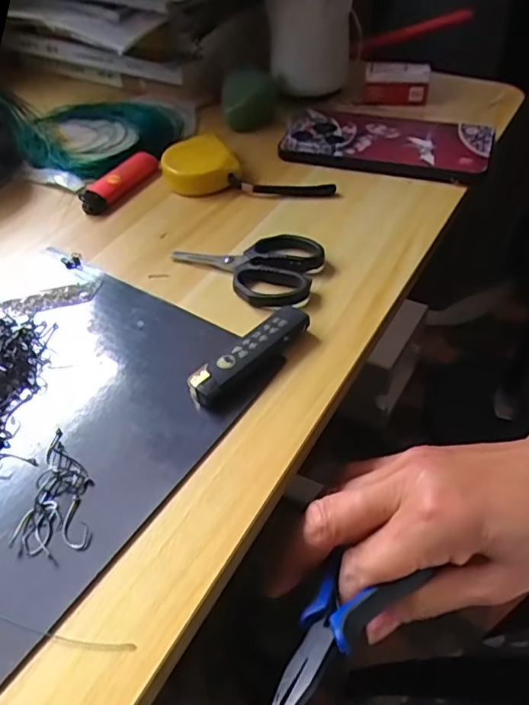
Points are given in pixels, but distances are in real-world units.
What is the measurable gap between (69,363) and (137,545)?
123 millimetres

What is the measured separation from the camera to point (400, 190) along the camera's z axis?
42.2 cm

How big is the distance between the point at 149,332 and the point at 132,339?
0.011 meters

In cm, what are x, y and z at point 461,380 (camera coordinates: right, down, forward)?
(47.9, 6.8, 132.4)

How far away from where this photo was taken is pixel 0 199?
44.0 centimetres

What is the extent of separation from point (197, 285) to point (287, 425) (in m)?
0.122

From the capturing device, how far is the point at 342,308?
0.332 meters

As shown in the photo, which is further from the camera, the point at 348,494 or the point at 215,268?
the point at 215,268

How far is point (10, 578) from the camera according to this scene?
22.5cm

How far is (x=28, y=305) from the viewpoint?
0.343 meters

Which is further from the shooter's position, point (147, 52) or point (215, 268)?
point (147, 52)

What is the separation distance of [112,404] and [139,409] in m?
0.015

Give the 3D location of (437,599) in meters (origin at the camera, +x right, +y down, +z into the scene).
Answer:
(0.077, 0.111, 0.243)

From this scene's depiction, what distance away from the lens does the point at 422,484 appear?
0.239m

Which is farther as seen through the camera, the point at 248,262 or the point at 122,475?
the point at 248,262

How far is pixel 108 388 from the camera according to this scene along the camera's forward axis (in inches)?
11.47

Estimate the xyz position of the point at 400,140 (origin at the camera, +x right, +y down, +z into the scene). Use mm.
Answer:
(111, -173, 444)

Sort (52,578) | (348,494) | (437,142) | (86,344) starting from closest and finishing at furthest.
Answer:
(52,578)
(348,494)
(86,344)
(437,142)

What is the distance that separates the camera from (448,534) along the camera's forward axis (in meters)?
0.226

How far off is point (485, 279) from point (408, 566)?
122.5 centimetres

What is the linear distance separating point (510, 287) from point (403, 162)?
1.060 metres

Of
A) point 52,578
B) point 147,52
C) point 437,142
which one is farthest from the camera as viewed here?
point 147,52

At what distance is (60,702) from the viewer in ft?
0.636
